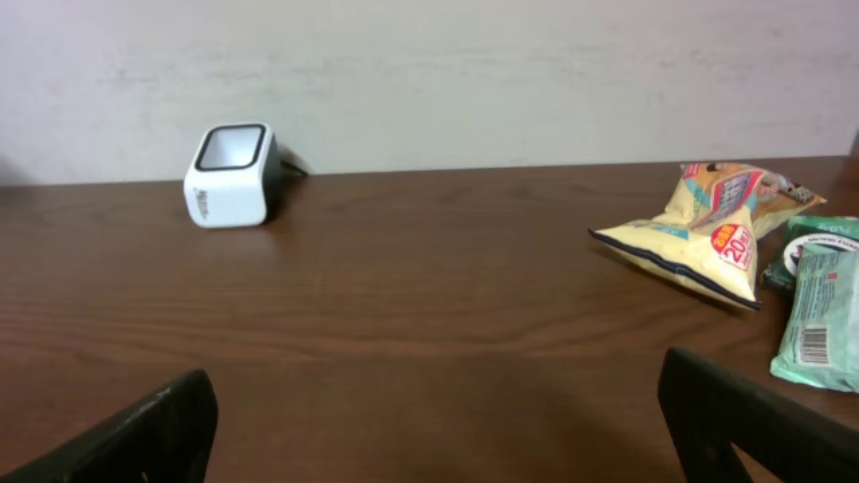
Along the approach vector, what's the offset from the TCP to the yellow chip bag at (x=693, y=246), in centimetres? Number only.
23.6
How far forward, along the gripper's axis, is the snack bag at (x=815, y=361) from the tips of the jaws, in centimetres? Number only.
14.9
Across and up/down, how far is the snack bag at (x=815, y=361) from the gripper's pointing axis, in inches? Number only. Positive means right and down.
9.8, 4.5
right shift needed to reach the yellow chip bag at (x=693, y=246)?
yes
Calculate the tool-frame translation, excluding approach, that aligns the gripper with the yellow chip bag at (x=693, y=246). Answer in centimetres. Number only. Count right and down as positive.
20.8, 7.4
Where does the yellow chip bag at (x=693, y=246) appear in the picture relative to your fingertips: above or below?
above
